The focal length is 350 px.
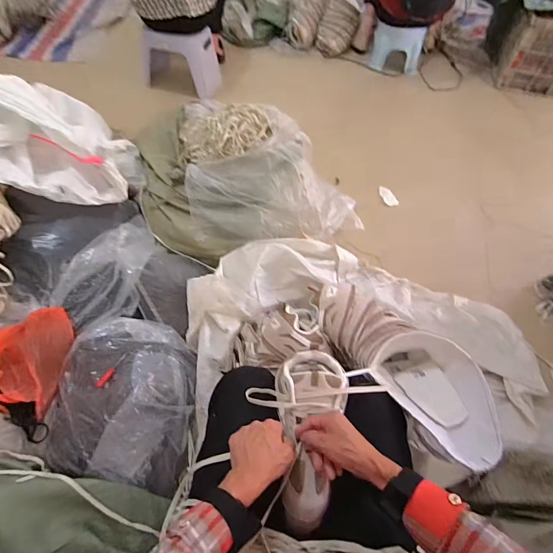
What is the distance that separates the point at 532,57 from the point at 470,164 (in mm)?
544

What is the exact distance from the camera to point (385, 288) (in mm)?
1112

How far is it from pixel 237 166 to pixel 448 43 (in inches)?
74.26

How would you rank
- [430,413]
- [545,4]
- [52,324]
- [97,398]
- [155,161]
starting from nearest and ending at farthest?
[430,413] < [97,398] < [52,324] < [155,161] < [545,4]

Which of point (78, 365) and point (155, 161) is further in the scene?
point (155, 161)

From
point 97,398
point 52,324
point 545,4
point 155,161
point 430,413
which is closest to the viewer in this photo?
point 430,413

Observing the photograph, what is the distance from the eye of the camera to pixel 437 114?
197.7 centimetres

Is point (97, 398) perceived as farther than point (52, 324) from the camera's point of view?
No

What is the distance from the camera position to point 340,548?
455 millimetres

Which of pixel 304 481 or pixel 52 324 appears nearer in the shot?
pixel 304 481

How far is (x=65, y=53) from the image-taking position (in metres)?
1.951

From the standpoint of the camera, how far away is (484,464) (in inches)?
19.97

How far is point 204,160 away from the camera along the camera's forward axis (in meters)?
1.186

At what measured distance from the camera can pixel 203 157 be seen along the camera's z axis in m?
1.194

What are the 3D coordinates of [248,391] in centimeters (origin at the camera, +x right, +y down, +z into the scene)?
(-4.5, 18.5, 54.9)

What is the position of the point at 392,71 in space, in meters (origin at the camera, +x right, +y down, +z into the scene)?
(0.626, -1.108, 1.973)

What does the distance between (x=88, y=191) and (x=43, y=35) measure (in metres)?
1.677

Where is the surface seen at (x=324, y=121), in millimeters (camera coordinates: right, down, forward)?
(312, -1015, 2356)

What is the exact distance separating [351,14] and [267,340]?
2021 mm

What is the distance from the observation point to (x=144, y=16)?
5.050ft

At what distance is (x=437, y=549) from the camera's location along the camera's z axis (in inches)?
14.54

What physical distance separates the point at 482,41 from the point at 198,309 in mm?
2515

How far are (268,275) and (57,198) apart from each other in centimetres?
61.7
